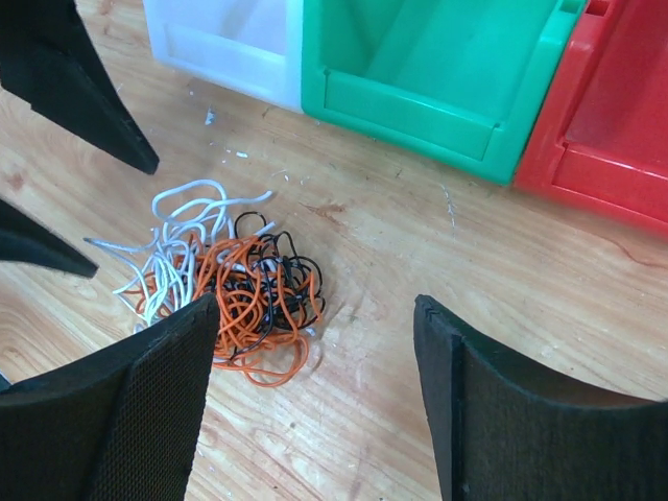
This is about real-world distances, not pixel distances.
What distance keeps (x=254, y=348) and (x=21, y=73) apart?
0.562ft

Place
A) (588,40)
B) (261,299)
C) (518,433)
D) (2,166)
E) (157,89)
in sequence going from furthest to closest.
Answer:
(2,166), (157,89), (261,299), (588,40), (518,433)

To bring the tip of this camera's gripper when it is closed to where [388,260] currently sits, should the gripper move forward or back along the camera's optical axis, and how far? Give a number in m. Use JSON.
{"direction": "forward", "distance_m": 0.100}

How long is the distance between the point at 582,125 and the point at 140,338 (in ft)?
0.764

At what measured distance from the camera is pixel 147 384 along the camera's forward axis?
0.300ft

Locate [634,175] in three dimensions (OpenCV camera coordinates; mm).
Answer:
(123, -31, 182)

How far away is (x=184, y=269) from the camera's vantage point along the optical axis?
0.780ft

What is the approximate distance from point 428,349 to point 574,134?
170 millimetres

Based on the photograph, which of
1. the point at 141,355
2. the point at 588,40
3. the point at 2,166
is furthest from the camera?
the point at 2,166

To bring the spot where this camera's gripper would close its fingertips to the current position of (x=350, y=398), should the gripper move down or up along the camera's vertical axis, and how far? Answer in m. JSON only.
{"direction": "down", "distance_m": 0.059}

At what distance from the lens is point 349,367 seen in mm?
241

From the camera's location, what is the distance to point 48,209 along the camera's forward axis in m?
0.333

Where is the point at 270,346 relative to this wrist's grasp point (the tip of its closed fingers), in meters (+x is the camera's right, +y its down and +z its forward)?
(-0.030, 0.035, 0.102)

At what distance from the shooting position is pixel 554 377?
83mm

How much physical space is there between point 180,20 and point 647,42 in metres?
0.273

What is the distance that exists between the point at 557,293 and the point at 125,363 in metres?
0.201

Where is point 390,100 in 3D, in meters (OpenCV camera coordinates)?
(0.028, -0.074, 0.221)

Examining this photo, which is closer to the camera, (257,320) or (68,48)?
(68,48)

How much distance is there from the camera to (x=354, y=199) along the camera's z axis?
0.865ft

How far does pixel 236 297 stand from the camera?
8.90 inches

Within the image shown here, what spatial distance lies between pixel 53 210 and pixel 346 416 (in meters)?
0.263

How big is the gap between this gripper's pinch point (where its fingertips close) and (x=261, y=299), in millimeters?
82

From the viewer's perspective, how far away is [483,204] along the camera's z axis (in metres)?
0.241

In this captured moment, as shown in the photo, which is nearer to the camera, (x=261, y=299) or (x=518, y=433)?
(x=518, y=433)

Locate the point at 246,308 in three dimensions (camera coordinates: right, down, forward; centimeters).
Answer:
(-4.3, 2.9, 22.2)

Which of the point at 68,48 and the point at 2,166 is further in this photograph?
the point at 2,166

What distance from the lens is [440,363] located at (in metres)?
0.112
